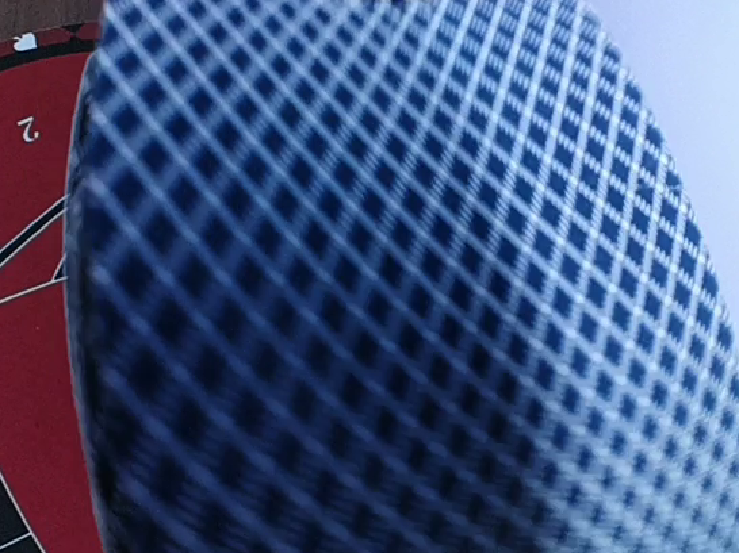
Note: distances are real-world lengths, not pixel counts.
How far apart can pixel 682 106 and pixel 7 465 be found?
641 millimetres

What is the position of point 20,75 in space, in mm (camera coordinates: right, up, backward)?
(-186, 106, -179)

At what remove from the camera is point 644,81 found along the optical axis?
43.5cm

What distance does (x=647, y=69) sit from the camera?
0.429 meters

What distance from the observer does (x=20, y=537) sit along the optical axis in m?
0.141

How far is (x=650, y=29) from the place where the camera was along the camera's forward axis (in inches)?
16.22

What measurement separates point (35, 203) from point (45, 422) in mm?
102

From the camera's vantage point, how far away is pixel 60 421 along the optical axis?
0.552 feet

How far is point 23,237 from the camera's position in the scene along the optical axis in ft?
0.569

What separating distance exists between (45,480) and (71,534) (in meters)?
0.028

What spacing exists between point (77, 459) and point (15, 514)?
4.2 centimetres

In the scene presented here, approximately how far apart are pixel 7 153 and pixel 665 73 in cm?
59.7

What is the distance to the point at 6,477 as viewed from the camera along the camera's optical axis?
145 millimetres

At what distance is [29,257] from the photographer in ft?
0.570

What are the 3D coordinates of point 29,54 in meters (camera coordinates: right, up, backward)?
(-0.186, 0.119, -0.182)

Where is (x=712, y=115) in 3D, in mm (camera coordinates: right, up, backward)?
(380, 178, -389)

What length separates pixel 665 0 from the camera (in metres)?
0.387
